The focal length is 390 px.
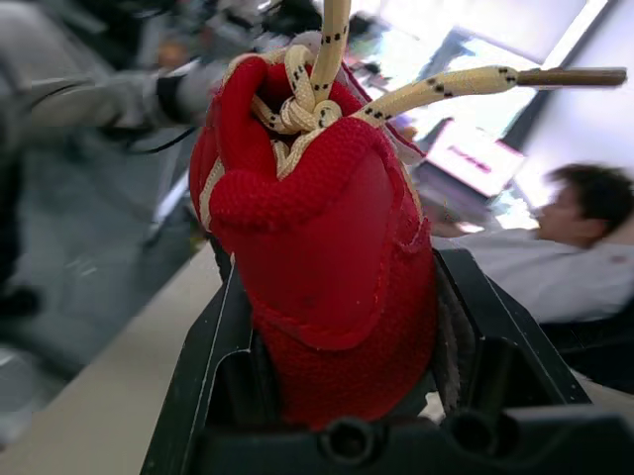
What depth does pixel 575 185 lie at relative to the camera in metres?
1.015

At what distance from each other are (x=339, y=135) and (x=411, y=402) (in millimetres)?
55

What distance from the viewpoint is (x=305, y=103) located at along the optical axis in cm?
7.2

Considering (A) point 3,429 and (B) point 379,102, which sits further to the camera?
(A) point 3,429

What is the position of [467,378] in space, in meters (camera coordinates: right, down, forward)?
(0.026, 0.024, 0.066)

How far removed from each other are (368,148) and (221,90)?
0.033m

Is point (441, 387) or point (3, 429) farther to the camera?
point (3, 429)

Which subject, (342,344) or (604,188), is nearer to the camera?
(342,344)

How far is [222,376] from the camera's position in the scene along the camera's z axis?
0.201ft

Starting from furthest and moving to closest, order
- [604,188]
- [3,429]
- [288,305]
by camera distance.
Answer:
1. [604,188]
2. [3,429]
3. [288,305]

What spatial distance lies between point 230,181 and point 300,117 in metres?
0.020

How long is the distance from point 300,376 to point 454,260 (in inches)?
1.53

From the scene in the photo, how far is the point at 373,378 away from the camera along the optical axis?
7.0 cm

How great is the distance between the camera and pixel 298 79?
0.238 feet

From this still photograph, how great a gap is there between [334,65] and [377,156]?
21 mm

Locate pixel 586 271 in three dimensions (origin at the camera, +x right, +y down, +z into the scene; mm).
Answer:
(640, 82, 912)

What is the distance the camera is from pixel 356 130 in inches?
2.48

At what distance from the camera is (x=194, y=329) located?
0.230ft

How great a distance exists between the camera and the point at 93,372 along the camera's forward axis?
0.383 meters

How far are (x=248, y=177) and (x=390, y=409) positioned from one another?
0.052 meters

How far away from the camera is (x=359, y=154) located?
0.061 m

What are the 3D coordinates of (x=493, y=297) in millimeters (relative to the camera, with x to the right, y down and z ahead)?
(32, 11, 70)

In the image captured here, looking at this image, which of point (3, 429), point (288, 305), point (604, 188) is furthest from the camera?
point (604, 188)
